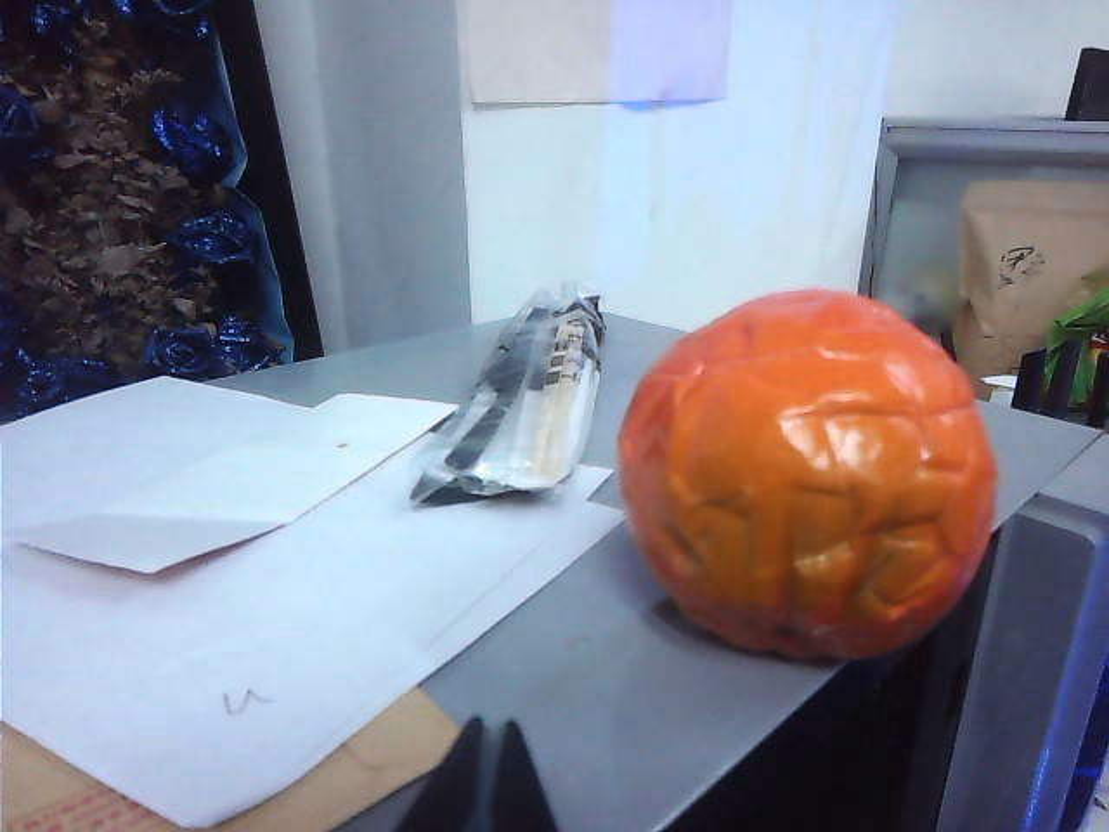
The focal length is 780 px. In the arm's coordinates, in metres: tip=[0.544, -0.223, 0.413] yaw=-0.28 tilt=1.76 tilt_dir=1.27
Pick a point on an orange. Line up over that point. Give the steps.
Orange: pixel (806, 472)
Spot straight below the gripper: below the image
Offset right in the image: about 0.051 m
Offset up in the image: about 0.048 m
Image right, in the arm's axes = (cos(yaw), sin(yaw)) = (cos(-0.28), sin(-0.28)) = (0.961, -0.276)
Image up, in the arm's axes = (-sin(yaw), cos(yaw)) = (0.276, 0.961)
Move = offset right * image right + offset up * image up = 0.051 * (0.961, -0.276) + 0.048 * (0.276, 0.961) = (0.062, 0.032) m
Goal = tip + move = (0.544, -0.223) + (0.062, 0.032) = (0.606, -0.191) m
Length of the move = sqrt(0.062^2 + 0.032^2) = 0.070 m
Already lined up (within 0.02 m)? 0.070 >= 0.02, so no
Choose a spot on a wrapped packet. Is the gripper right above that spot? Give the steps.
Wrapped packet: pixel (518, 397)
Spot straight below the gripper: below the image
Offset right in the image: about -0.012 m
Offset up in the image: about 0.207 m
Image right, in the arm's axes = (cos(yaw), sin(yaw)) = (cos(-0.28), sin(-0.28)) = (0.961, -0.276)
Image up, in the arm's axes = (-sin(yaw), cos(yaw)) = (0.276, 0.961)
Move = offset right * image right + offset up * image up = -0.012 * (0.961, -0.276) + 0.207 * (0.276, 0.961) = (0.046, 0.202) m
Goal = tip + move = (0.544, -0.223) + (0.046, 0.202) = (0.590, -0.021) m
Length of the move = sqrt(0.046^2 + 0.202^2) = 0.207 m
Lined up (within 0.02 m)? 0.207 >= 0.02, so no
